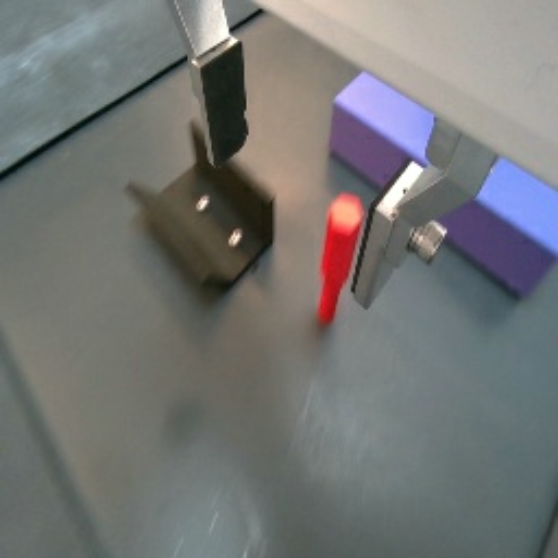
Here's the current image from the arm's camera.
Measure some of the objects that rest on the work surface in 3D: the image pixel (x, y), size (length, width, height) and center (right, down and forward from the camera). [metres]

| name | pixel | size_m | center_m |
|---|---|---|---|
| red marker | [345, 216] | [0.127, 0.022, 0.100] | [0.058, -0.046, 0.297] |
| black metal bracket | [214, 221] | [0.119, 0.088, 0.042] | [-0.076, -0.047, 0.330] |

